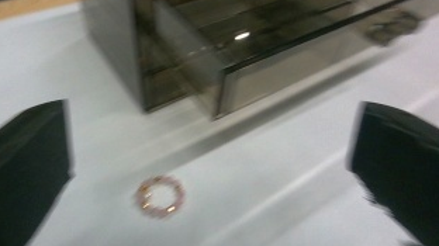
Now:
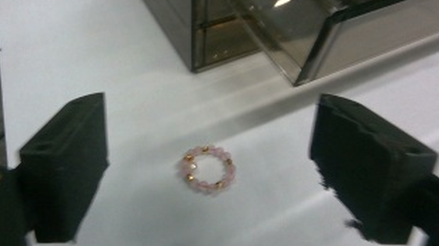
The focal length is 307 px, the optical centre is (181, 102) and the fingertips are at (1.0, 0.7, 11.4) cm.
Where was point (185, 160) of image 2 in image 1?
[140, 191]
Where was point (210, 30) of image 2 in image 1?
[156, 76]
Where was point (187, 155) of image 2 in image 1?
[142, 186]
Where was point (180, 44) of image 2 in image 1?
[133, 89]
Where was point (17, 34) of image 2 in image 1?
out of view
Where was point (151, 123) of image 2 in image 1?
[108, 160]
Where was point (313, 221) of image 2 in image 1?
[254, 228]
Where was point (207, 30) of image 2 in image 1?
[153, 76]
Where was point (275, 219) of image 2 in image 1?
[221, 232]
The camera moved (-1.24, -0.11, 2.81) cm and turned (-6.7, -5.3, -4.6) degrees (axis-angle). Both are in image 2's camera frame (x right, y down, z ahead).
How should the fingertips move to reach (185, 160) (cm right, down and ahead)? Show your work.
Same point in image 1: (140, 191)
Lens distortion: small
With the camera's turn undone = (140, 191) rotated by (6.7, 5.3, 4.6) degrees = (164, 150)
Disparity in x = 164 − 185 = -21 px
Pixels from centre = 164 − 181 = -17 px
Depth = (focal length × move right − pixels from centre × move ahead) / disparity = (307 × (-1.24) − (-17) × 2.81) / (-21) = (-380.68 − (-47.77)) / (-21) = -332.91 / (-21) = 15.9 cm
Right of the camera = (x − centre x) × depth / focal length = (185 − 181) × 15.9 / 307 = 0.2 cm
Down from the camera = (y − centre y) × depth / focal length = (160 − 102) × 15.9 / 307 = 3.0 cm
From the fingertips = (right, down, depth) − fingertips = (0.2, 3.0, 15.9) − (1.0, 0.7, 11.4) = (-0.8, 2.3, 4.5) cm
Is that point where the fingertips would close? no
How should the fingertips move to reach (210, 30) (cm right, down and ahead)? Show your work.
Same point in image 1: (156, 76)
Lens distortion: small
With the camera's turn undone = (156, 76) rotated by (6.7, 5.3, 4.6) degrees = (188, 39)
Disparity in x = 188 − 210 = -22 px
Pixels from centre = 188 − 181 = 7 px
Depth = (focal length × move right − pixels from centre × move ahead) / disparity = (307 × (-1.24) − 7 × 2.81) / (-22) = (-380.68 − 19.67) / (-22) = -400.35 / (-22) = 18.2 cm
Right of the camera = (x − centre x) × depth / focal length = (210 − 181) × 18.2 / 307 = 1.7 cm
Down from the camera = (y − centre y) × depth / focal length = (30 − 102) × 18.2 / 307 = -4.3 cm
From the fingertips = (right, down, depth) − fingertips = (1.7, -4.3, 18.2) − (1.0, 0.7, 11.4) = (0.7, -5.0, 6.8) cm
Is that point where the fingertips would close? no
